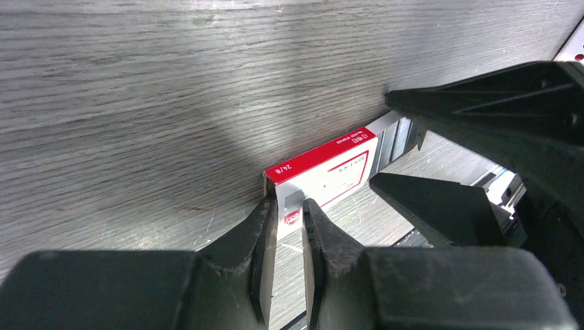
(1) If you measured straight from pixel (201, 202) to pixel (429, 97) with a ruler, what would you get?
a: 7.0cm b: 23.0cm c: 12.7cm d: 3.8cm
Solution: c: 12.7cm
(2) how about pixel (465, 62), is it farther than 15cm from the camera
a: No b: Yes
Solution: b: Yes
(3) how far past pixel (85, 216) is pixel (403, 25), depth-wise
a: 1.1cm b: 5.2cm c: 11.2cm d: 2.4cm
Solution: b: 5.2cm
(4) What's the depth of pixel (67, 223) in this frame?
a: 9.1cm b: 18.2cm
Solution: a: 9.1cm
(5) the depth at pixel (201, 202)?
a: 18.9cm b: 45.6cm c: 12.2cm d: 29.4cm
Solution: c: 12.2cm
(6) Distance of pixel (429, 97) from camera < 30cm?
a: Yes b: No
Solution: a: Yes
